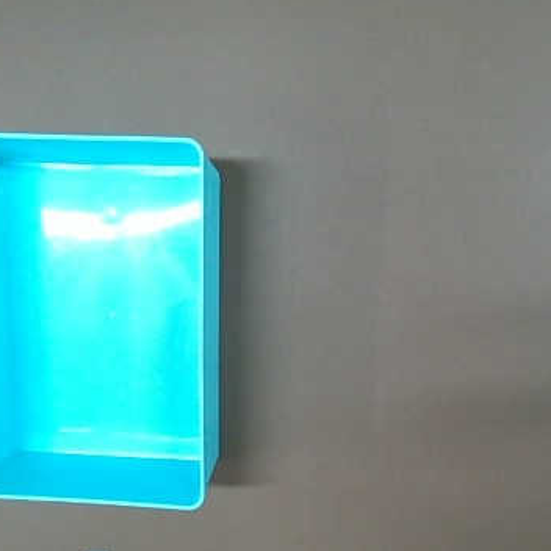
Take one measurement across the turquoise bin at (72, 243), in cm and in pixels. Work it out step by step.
Real size ≈ 32.3 cm
Edges: (68, 136), (68, 500)
Apparent size = 500 − 136 = 364 px
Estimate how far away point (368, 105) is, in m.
0.572
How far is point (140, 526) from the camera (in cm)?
66.1
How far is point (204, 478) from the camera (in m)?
0.550
